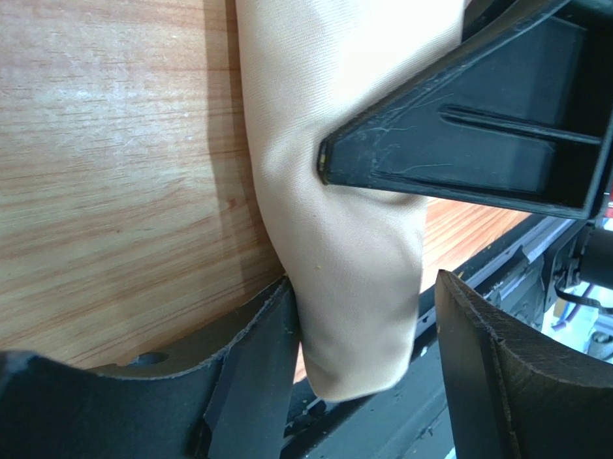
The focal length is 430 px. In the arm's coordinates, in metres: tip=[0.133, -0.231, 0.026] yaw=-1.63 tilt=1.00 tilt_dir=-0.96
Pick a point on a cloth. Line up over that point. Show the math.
Cloth: at (334, 44)
Where the gripper would land: (368, 282)
Gap right in the picture ≈ -0.019 m
Gap up in the picture ≈ 0.076 m
Picture right, in the arm's axes = (cos(yaw), sin(yaw)) = (cos(-1.63), sin(-1.63)) = (-0.059, -0.998)
Picture up, in the arm's axes = (-sin(yaw), cos(yaw)) = (0.998, -0.059)
Move = gap right × picture right + gap up × picture up = -0.019 × (-0.059, -0.998) + 0.076 × (0.998, -0.059) = (0.077, 0.014) m
Target = tip + move = (0.133, -0.231) + (0.077, 0.014) = (0.210, -0.217) m
Distance to move = √(0.077² + 0.014²) = 0.078 m
Lined up before moving (within 0.02 m)? 0.078 ≥ 0.02, so no
